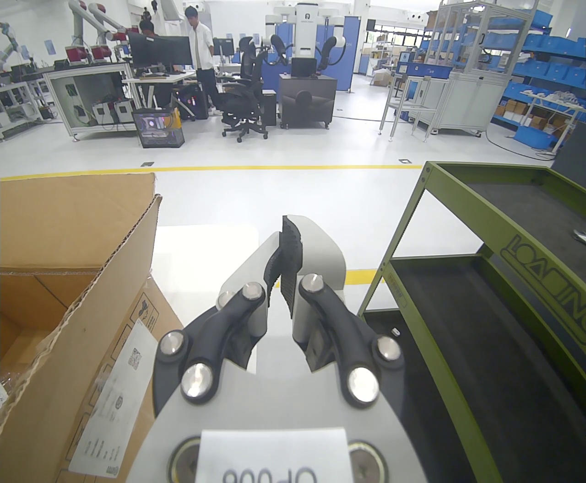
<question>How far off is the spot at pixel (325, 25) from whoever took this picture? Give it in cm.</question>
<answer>The spot at pixel (325, 25) sits about 244.2 centimeters away.</answer>
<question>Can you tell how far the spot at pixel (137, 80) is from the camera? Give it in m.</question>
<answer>I'd say 2.494 meters.</answer>
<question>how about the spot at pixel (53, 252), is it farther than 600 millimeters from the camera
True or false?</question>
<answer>False</answer>
